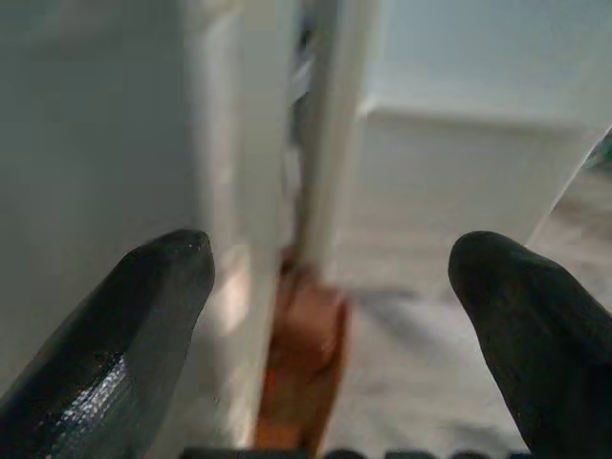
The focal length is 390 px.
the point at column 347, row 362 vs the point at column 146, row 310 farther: the point at column 347, row 362
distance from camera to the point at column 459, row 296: 10.2 centimeters
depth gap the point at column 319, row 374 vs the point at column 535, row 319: 79.7 centimeters
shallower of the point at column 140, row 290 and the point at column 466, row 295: the point at column 140, row 290
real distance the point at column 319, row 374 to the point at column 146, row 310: 85.9 centimeters
